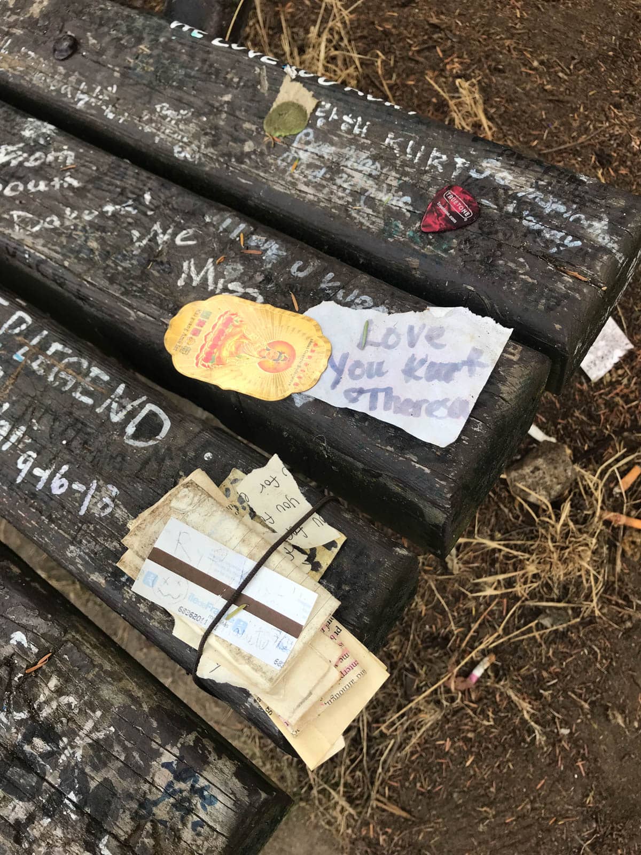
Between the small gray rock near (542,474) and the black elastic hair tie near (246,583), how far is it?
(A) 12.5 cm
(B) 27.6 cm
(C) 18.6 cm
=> B
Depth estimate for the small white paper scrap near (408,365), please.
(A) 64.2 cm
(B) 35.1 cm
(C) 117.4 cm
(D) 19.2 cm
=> B
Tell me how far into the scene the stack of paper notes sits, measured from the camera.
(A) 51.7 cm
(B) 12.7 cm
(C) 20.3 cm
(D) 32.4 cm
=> D
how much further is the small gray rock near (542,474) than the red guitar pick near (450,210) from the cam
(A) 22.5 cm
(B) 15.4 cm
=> B
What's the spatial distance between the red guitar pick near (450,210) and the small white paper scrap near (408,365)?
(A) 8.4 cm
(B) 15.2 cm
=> A
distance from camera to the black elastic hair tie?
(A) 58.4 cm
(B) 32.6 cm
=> B
